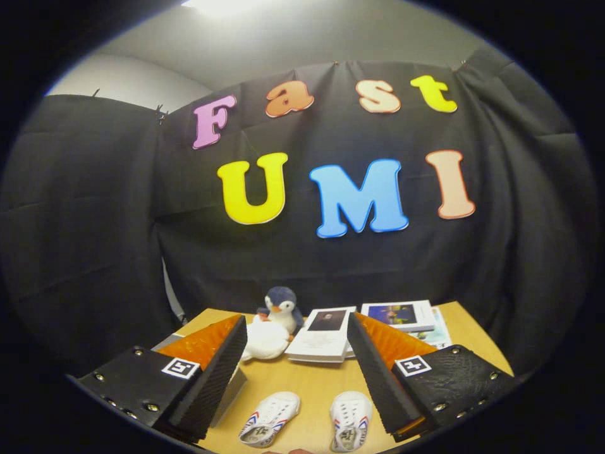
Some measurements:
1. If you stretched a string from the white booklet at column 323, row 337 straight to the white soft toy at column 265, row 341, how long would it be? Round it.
17 cm
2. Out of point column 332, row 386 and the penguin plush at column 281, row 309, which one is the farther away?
The penguin plush at column 281, row 309
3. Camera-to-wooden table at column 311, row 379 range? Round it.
40 cm
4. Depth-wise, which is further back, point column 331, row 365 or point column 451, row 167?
Point column 451, row 167
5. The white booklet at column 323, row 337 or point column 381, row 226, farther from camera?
Point column 381, row 226
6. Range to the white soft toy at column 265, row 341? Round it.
49 cm
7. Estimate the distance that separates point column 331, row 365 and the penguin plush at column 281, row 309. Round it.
26 cm
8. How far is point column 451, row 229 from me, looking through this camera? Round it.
67 cm
